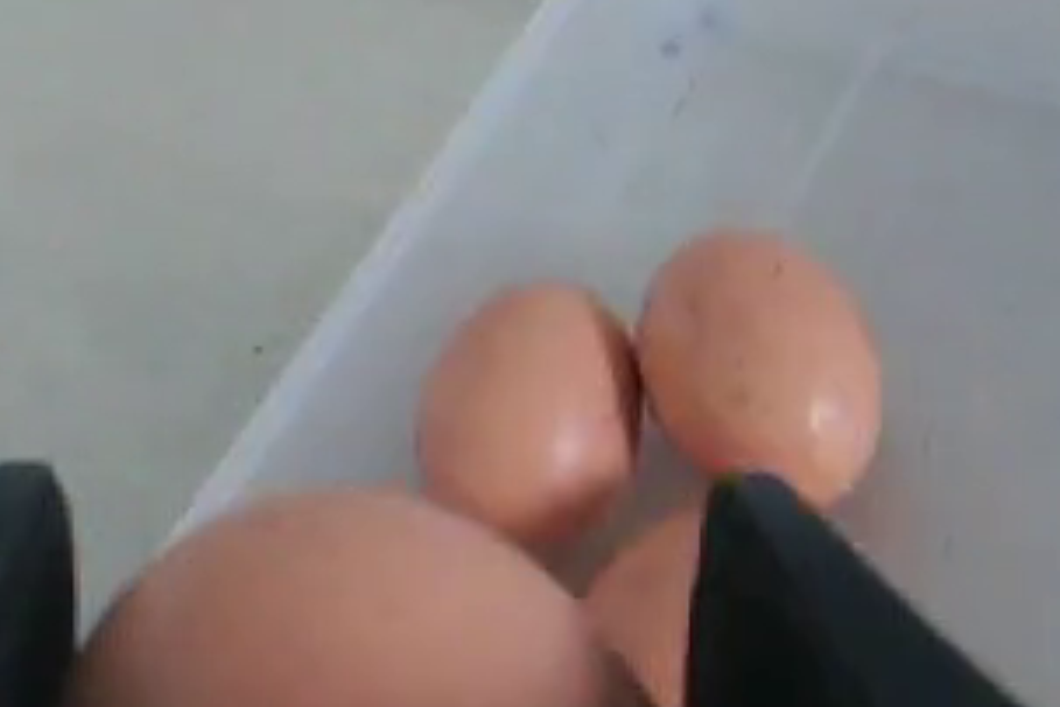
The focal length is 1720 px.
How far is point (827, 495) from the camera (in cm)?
30.6
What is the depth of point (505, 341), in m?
0.34
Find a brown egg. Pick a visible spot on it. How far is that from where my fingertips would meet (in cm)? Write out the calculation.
Where the fingertips would meet: pixel (393, 591), depth: about 12.0 cm
Brown egg: pixel (760, 362), depth: about 31.2 cm
Ahead = object depth - fingertip depth = 31.2 - 12.0 = 19.2 cm
Right of the fingertips: about 6.6 cm
Down from the fingertips: about 0.9 cm
Straight-line distance = sqrt(ahead^2 + right^2 + down^2) = sqrt(19.2^2 + 6.6^2 + 0.9^2) = 20.3 cm
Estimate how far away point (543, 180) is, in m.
0.38
